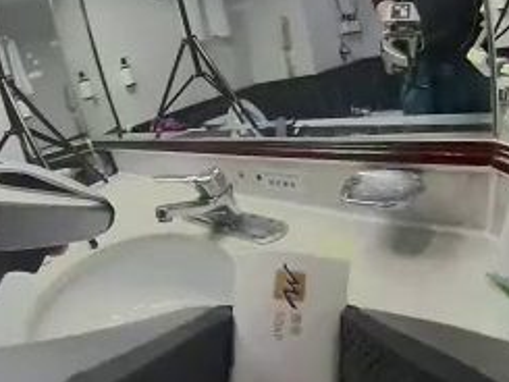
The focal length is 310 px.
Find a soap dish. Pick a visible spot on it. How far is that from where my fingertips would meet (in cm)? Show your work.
Where the fingertips would meet: pixel (274, 294), depth ~ 10.7 cm
Soap dish: pixel (383, 189), depth ~ 40.6 cm
Ahead = object depth - fingertip depth = 40.6 - 10.7 = 29.9 cm
Right of the fingertips ~ 12.7 cm
Down from the fingertips ~ 0.3 cm
Total distance = sqrt(ahead**2 + right**2 + down**2) = sqrt(29.9**2 + 12.7**2 + 0.3**2) = 32.5 cm
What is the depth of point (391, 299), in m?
0.327
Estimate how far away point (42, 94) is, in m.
1.551
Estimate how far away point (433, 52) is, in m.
0.932
